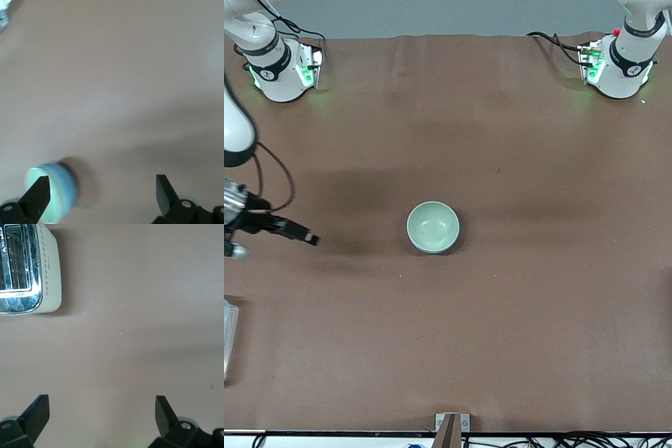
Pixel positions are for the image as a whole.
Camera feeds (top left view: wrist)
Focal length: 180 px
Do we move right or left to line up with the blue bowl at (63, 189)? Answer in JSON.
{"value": "left"}
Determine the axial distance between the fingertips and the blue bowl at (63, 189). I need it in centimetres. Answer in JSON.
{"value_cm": 22.4}
